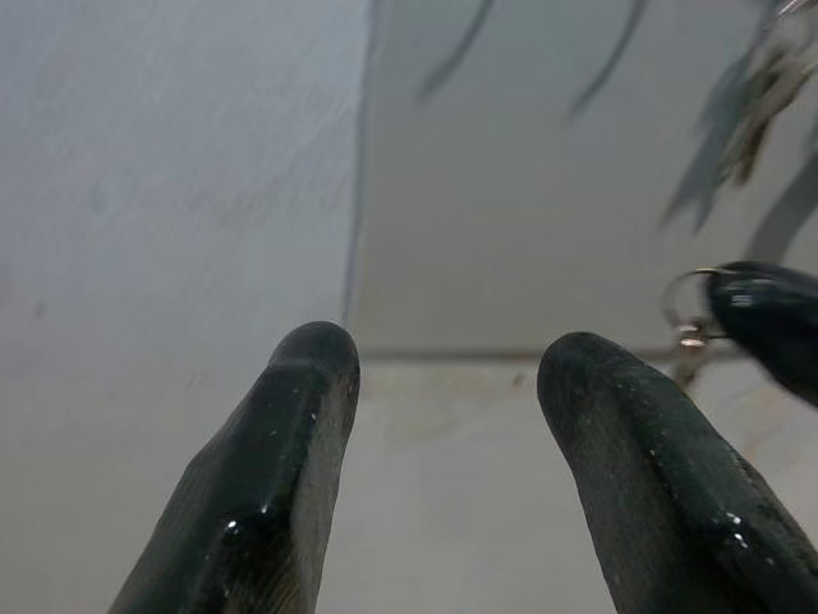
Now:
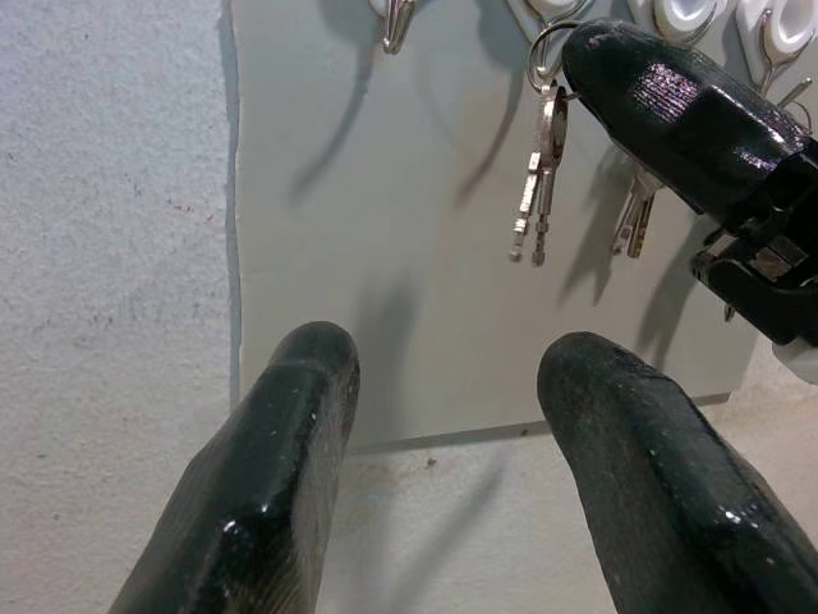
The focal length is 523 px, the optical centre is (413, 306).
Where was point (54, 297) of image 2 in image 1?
[206, 178]
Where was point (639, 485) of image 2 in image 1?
on the gripper
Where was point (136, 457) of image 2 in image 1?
[260, 337]
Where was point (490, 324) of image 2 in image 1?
[590, 242]
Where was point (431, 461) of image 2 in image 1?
[516, 378]
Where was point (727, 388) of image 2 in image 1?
out of view
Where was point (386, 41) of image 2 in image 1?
out of view
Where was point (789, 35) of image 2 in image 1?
out of view
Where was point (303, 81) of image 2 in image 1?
out of view
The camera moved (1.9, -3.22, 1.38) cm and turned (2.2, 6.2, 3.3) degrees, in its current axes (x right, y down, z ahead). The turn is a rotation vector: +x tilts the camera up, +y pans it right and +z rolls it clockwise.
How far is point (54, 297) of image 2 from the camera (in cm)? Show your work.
In image 1: (206, 178)
Lens distortion: small
Without the rotation = (206, 178) rotated by (-2.2, -6.2, -3.3) degrees = (133, 207)
Parallax in y = 207 − 297 = -90 px
Pixels from centre = 207 − 306 = -99 px
Depth = (focal length × move down − pixels from centre × move ahead) / parallax = (523 × (-3.22) − (-99) × 1.38) / (-90) = (-1684.06 − (-136.62)) / (-90) = -1547.44 / (-90) = 17.2 cm
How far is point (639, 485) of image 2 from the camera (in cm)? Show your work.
In image 1: it moves with the camera, so can't triangulate
Depth by eye ≈ 6.5 cm
